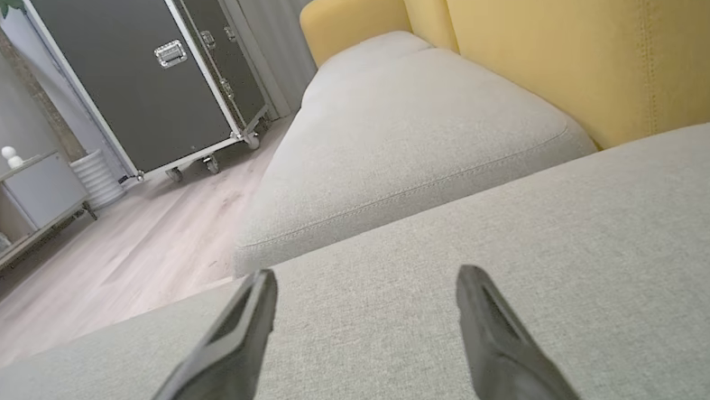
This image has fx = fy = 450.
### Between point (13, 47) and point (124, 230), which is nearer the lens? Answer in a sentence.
It's point (124, 230).

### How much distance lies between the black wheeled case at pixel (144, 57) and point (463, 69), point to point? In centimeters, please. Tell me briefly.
About 205.0 centimetres, straight-line.

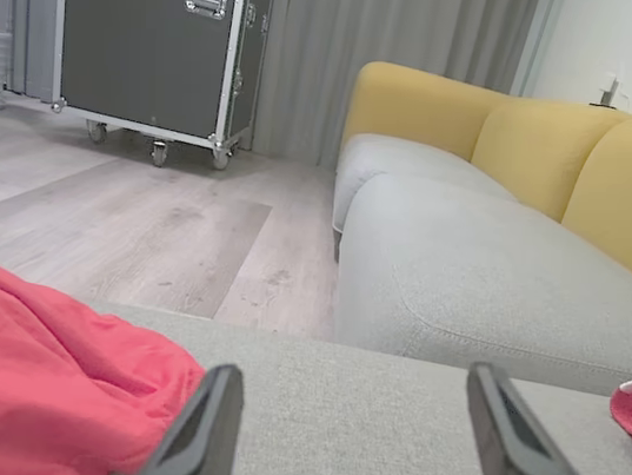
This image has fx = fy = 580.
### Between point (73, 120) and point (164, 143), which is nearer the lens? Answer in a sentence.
It's point (164, 143).

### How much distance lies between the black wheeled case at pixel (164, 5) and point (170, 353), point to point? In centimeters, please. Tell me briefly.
About 241.1 centimetres, straight-line.

